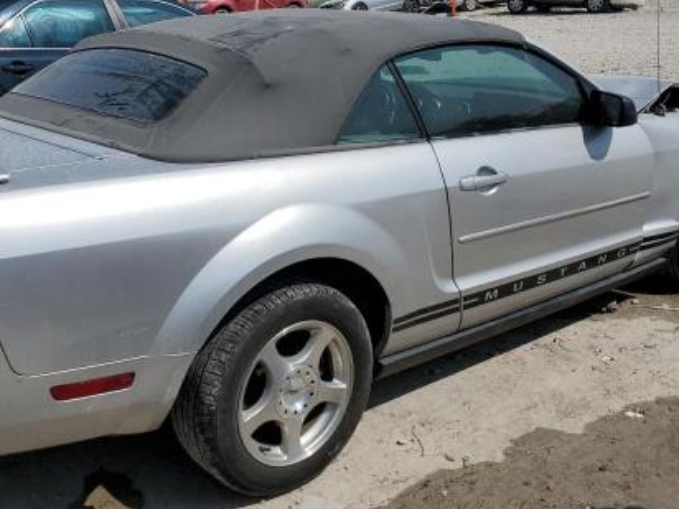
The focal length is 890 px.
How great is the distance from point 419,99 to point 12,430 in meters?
1.86

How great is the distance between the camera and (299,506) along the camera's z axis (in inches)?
115

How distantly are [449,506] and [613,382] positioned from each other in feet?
4.05

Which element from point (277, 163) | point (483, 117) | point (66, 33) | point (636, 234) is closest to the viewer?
point (277, 163)

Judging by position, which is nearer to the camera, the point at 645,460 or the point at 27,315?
the point at 27,315

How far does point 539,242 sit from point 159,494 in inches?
70.1

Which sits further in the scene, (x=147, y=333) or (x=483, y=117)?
(x=483, y=117)

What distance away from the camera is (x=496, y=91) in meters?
3.73

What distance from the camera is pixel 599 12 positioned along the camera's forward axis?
2812cm

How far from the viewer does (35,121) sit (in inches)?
126

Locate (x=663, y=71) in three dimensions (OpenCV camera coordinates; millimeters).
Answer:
(4556, -2588, 12831)

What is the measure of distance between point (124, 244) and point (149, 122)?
0.61 m

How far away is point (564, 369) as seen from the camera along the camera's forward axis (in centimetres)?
397

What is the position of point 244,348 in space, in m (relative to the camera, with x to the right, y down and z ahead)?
(-0.28, 0.28, 2.66)

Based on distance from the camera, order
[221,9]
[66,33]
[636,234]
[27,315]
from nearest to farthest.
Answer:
[27,315]
[636,234]
[66,33]
[221,9]

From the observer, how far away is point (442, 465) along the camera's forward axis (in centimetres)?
320

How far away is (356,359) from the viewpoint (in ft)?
9.93

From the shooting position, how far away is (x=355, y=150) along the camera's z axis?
10.0 feet

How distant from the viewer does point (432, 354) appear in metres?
3.42

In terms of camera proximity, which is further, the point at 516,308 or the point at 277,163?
the point at 516,308

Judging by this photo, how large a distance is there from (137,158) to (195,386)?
0.71 meters

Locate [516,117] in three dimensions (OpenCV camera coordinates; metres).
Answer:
(0.72, -0.56, 3.67)

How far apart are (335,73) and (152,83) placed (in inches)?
25.4
